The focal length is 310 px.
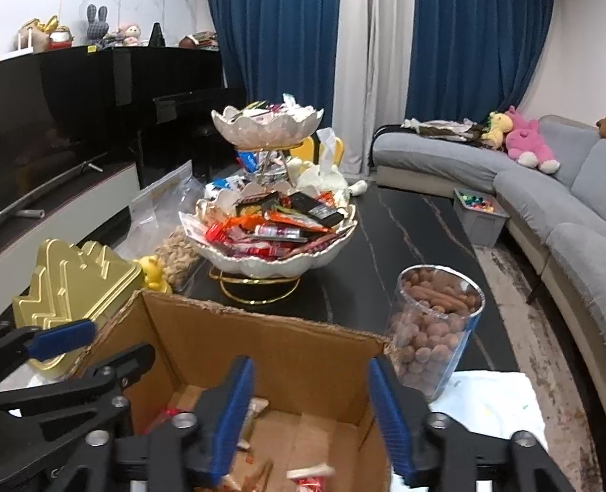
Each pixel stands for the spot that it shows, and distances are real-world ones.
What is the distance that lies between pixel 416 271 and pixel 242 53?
2.603 metres

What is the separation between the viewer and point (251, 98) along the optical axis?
7.751ft

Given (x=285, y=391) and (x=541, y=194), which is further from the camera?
(x=541, y=194)

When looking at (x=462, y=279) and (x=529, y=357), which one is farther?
(x=529, y=357)

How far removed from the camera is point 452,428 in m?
0.060

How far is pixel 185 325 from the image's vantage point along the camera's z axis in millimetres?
263

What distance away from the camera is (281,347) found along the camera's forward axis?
24.4 cm

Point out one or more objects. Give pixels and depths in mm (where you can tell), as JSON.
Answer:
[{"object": "grey curved sofa", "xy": [604, 235]}, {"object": "dark marble coffee table", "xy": [415, 246], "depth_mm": 643}]

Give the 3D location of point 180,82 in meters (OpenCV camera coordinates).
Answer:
(-0.896, -1.229, 1.901)

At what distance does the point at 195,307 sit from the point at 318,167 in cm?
59.9

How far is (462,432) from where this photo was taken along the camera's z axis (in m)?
0.058

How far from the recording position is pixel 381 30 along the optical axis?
1.934 m

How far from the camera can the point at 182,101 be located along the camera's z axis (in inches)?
61.63

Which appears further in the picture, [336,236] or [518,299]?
[518,299]

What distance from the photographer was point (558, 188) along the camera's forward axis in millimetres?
1282

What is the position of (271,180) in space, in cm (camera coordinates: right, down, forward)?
(-8.9, -18.4, 83.5)

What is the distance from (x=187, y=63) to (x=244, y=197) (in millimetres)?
2005

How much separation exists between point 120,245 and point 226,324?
4.973 feet
